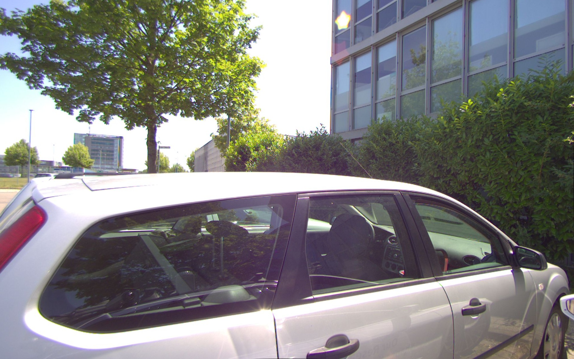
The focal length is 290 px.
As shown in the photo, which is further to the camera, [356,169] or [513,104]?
[356,169]

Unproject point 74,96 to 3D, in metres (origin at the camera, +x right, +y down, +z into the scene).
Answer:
(-6.56, -2.51, 9.00)

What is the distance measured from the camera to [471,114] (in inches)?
194

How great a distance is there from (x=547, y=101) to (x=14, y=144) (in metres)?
93.2

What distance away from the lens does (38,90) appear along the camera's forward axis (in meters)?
8.56

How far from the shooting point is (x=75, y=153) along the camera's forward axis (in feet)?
235

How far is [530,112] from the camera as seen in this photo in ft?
14.6

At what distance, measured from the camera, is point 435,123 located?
18.7ft

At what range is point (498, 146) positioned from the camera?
187 inches

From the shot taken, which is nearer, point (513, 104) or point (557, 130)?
point (557, 130)

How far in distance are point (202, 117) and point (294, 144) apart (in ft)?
14.1

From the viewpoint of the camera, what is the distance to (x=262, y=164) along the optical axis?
11628mm

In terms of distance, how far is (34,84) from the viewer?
8.65 m

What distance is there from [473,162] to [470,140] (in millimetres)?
396

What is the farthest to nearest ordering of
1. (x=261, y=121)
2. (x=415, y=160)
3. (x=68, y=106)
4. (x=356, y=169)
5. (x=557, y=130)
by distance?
(x=261, y=121), (x=68, y=106), (x=356, y=169), (x=415, y=160), (x=557, y=130)

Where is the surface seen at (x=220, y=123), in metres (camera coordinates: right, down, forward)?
(-4.61, -3.75, 19.80)

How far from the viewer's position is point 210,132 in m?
19.7

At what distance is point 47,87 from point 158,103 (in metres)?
3.02

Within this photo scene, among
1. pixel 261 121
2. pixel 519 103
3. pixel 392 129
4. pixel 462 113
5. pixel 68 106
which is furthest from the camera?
pixel 261 121

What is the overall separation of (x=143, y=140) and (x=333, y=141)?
599 centimetres

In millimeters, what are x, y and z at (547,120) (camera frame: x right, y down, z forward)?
(3741, -851, 4257)

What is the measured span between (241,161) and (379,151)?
686 centimetres

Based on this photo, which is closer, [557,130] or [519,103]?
[557,130]
